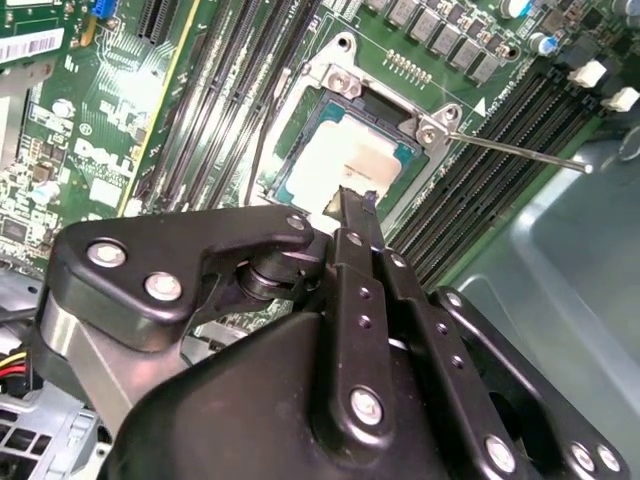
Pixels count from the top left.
Need depth of the spot at pixel 107,137 from the camera. A rough figure will do. Don't use digits.

Eighteen centimetres

What depth does the camera see the spot at pixel 425,120 at? A rough figure will do. Don't use digits.

Seventeen centimetres

How far back from the lens is the spot at pixel 55,25? A rough figure will do. Don't use digits.

Twelve centimetres

